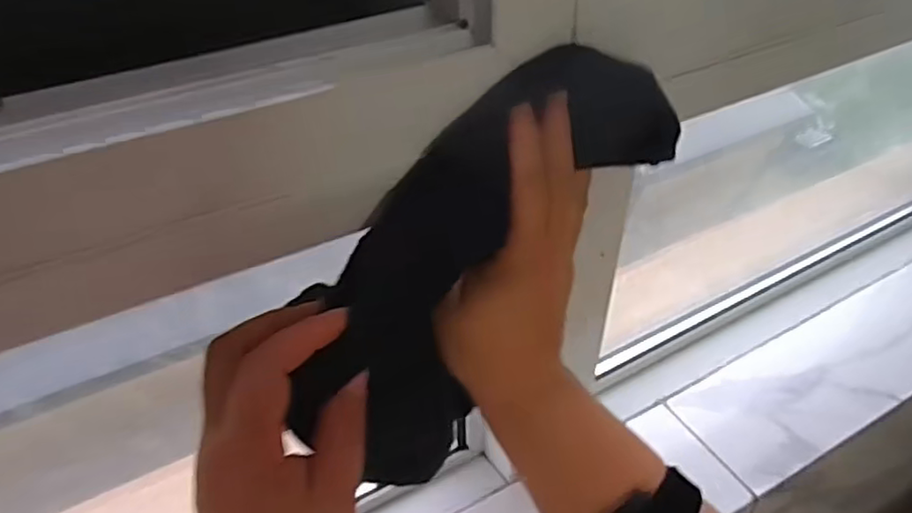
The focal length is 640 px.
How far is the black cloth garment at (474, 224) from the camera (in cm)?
34.4
